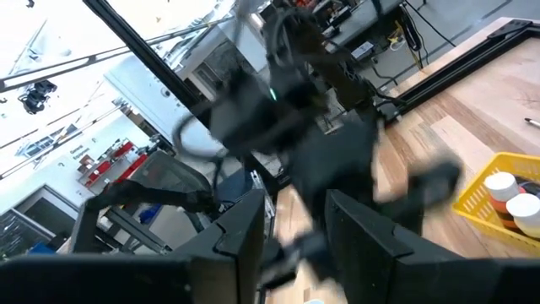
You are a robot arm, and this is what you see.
Depth of pixel (214, 212) from the viewer? I need it in feet. Leave out the unit. Answer: 3.1
Depth of pixel (78, 35) from the viewer? I need it in feet. Leave out the unit. Answer: 12.0
Depth of pixel (368, 58) from the viewer? I need it in feet. Leave out the unit. Answer: 11.2
Depth of pixel (364, 201) from the viewer? I need it in feet. Leave out the unit. Answer: 0.7
Depth of pixel (143, 91) from the viewer? I need it in feet. Leave out the unit. Answer: 13.5
Depth of pixel (17, 79) from the viewer? I need it in feet. Leave out the unit. Answer: 8.1
